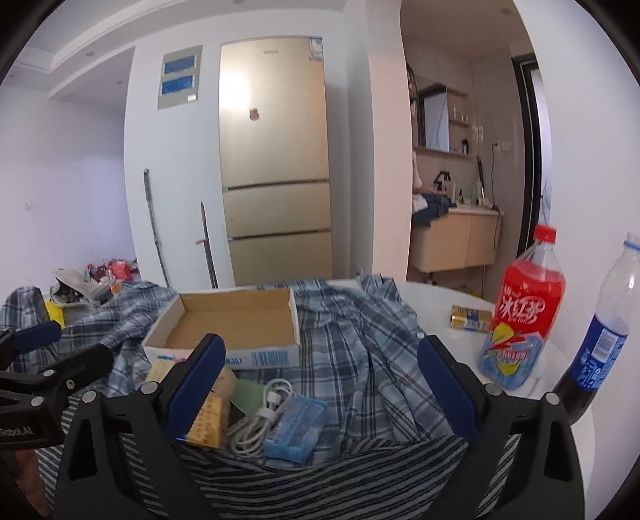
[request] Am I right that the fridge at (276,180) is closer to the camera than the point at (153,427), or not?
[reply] no
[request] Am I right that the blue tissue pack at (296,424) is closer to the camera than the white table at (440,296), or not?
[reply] yes
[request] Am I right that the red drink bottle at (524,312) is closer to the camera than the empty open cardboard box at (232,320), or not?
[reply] yes
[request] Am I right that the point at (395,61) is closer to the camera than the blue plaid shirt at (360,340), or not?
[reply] no
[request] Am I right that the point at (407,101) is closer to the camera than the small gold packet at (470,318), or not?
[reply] no
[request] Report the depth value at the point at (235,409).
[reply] Roughly 22.1 cm.
